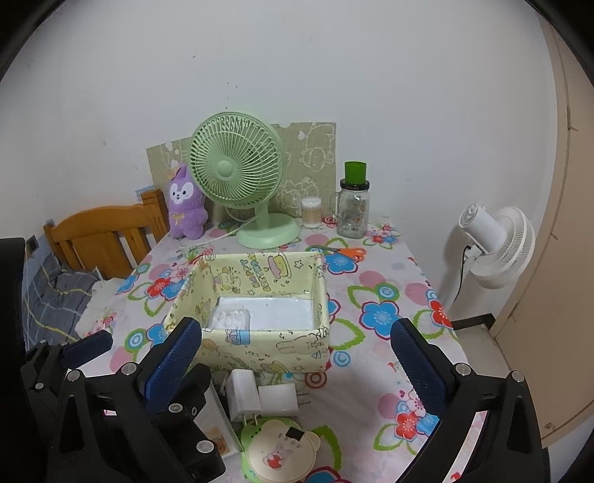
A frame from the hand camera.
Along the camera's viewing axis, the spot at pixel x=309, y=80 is 47.6 centimetres out.
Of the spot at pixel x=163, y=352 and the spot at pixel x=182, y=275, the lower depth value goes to the spot at pixel x=163, y=352.
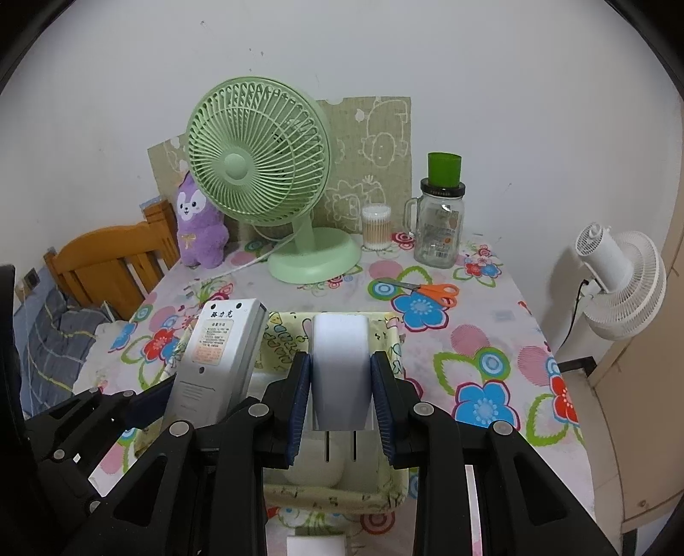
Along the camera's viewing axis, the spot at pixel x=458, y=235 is 38.4 centimetres out.
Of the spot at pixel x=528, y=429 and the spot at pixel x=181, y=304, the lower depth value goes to the spot at pixel x=528, y=429.
